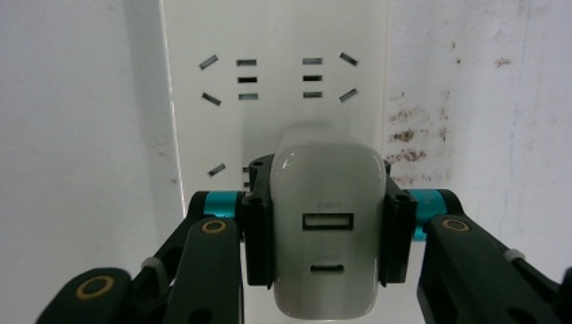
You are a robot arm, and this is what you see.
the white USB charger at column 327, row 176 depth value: 7.9cm
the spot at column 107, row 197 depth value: 14.9cm
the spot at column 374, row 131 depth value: 12.1cm
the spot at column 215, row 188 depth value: 12.2cm
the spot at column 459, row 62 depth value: 14.5cm
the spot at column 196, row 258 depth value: 6.1cm
